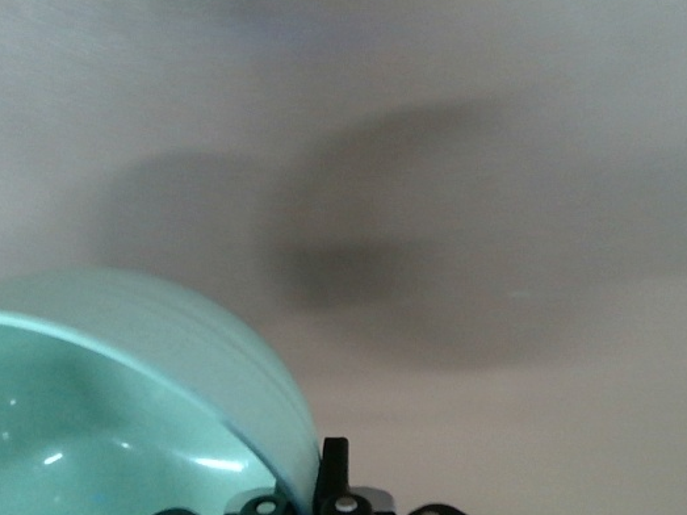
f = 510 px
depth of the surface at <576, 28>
17 centimeters

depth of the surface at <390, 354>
27 centimeters

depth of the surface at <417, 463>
31 centimeters

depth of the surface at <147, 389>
17 centimeters

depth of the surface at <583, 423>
27 centimeters

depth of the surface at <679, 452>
27 centimeters

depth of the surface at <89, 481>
17 centimeters

